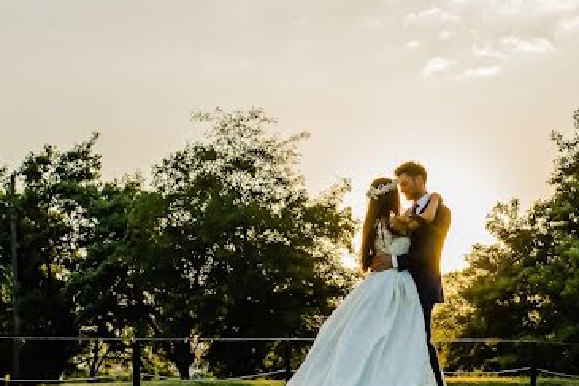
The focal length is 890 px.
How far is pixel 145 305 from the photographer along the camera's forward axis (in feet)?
162

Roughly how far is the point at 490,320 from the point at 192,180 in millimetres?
17171

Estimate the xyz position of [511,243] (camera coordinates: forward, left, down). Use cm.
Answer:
(4239, -1082, 248)

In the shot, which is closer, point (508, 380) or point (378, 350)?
point (378, 350)

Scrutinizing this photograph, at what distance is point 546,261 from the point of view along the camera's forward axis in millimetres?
41527

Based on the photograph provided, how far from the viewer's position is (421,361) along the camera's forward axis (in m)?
10.3

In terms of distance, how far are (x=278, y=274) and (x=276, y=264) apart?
2.12 ft

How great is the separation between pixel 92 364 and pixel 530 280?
90.0ft

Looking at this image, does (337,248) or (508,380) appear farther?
(337,248)

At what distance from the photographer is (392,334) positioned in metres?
10.5

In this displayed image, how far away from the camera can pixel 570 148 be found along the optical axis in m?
44.2

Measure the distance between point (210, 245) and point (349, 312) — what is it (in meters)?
34.8

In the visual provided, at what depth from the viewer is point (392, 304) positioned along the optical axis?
421 inches

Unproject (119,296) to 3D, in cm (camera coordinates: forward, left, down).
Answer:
(4854, 887, 546)

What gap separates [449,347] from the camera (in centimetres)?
4347

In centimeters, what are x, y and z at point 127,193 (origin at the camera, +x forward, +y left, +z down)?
(5255, 918, -1)

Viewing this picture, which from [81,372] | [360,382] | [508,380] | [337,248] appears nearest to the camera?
[360,382]

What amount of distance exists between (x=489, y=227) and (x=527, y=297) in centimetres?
394

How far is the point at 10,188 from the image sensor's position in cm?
4973

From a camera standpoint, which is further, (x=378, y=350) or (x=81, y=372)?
(x=81, y=372)

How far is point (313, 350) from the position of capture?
10821 mm

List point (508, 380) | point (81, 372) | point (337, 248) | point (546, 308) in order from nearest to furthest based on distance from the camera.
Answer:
1. point (508, 380)
2. point (546, 308)
3. point (337, 248)
4. point (81, 372)

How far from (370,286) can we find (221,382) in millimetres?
12060
